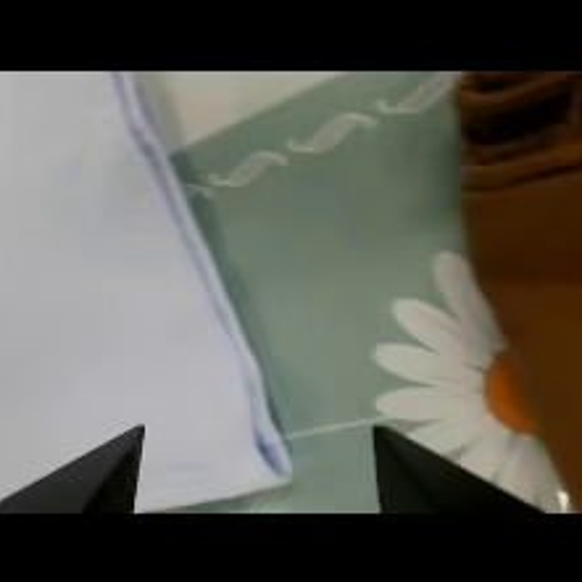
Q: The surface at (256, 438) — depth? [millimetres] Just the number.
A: 284
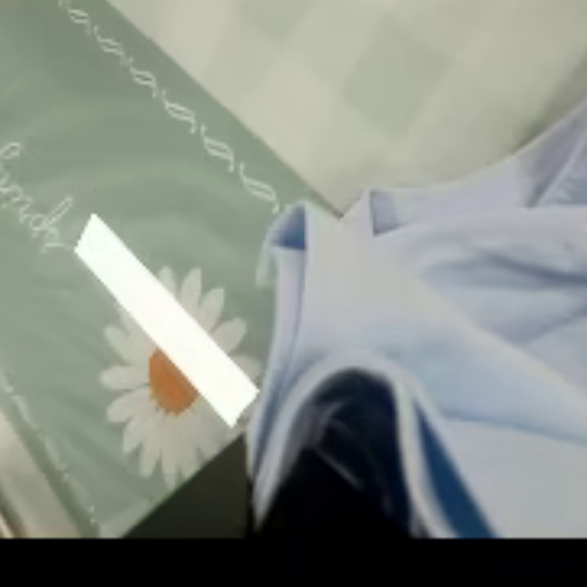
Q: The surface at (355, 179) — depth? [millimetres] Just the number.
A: 329
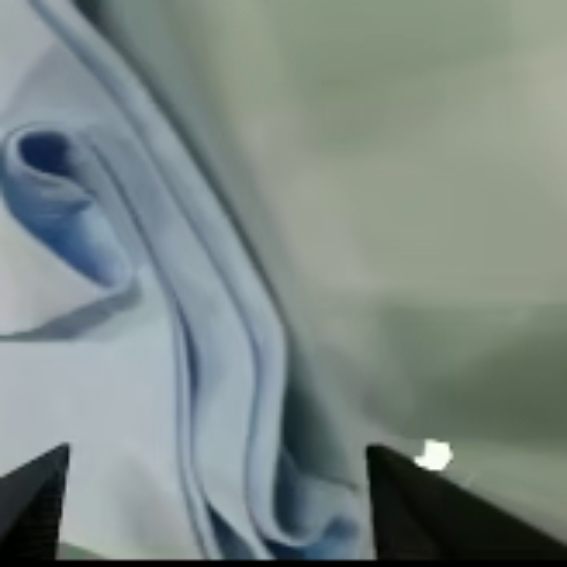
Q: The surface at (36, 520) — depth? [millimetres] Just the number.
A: 161
